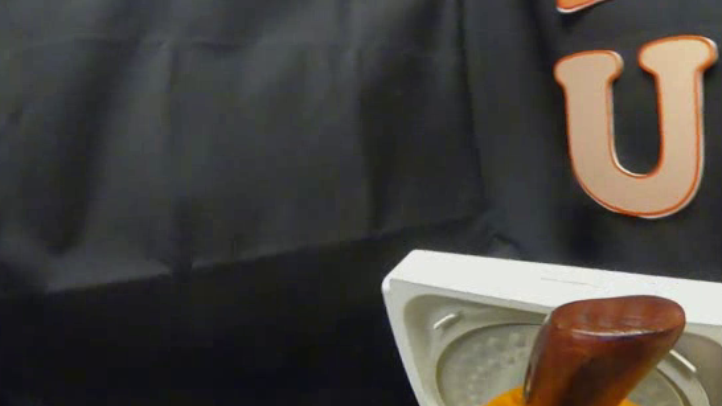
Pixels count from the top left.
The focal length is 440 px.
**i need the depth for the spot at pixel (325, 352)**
Roughly 37.2 inches from the viewpoint.

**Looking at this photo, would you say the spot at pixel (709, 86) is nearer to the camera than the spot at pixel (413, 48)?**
Yep.

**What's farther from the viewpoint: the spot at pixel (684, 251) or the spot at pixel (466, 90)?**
The spot at pixel (466, 90) is more distant.

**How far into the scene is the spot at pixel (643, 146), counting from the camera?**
About 18.4 inches.

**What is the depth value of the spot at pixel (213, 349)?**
Estimated at 35.8 inches.

